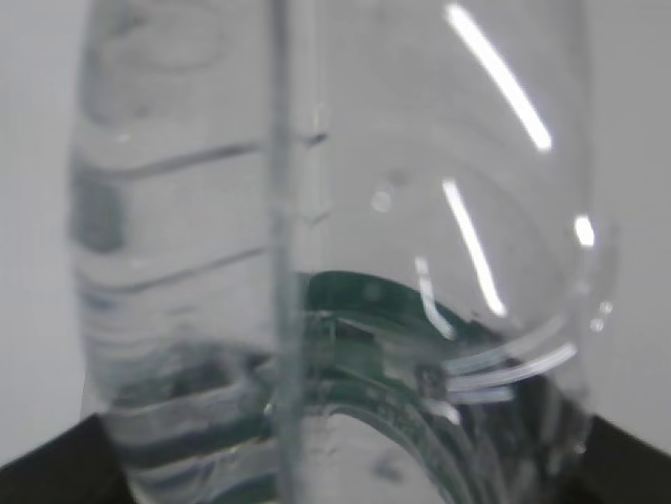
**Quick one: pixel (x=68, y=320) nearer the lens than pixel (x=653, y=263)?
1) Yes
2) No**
2)

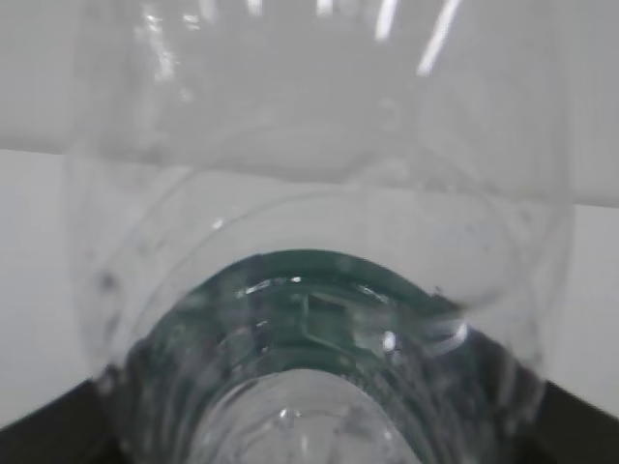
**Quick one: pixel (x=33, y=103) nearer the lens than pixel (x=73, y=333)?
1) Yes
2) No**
2)

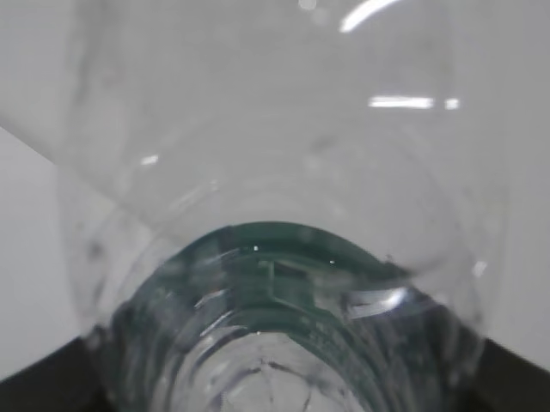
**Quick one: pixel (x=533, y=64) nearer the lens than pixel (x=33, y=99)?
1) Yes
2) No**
1)

